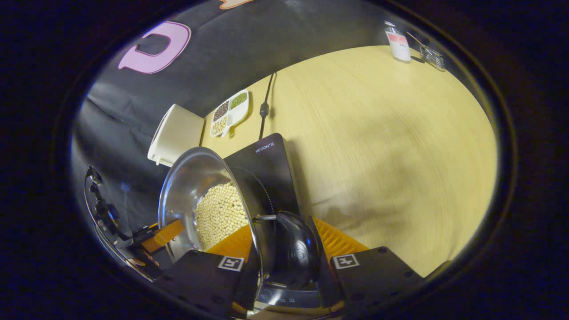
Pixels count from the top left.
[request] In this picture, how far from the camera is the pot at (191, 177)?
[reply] 22.6 centimeters
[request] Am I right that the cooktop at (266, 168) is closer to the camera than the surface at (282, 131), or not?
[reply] Yep
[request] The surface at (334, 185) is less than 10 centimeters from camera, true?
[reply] Nope
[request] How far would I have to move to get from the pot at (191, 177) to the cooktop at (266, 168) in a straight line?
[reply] 15.4 centimeters
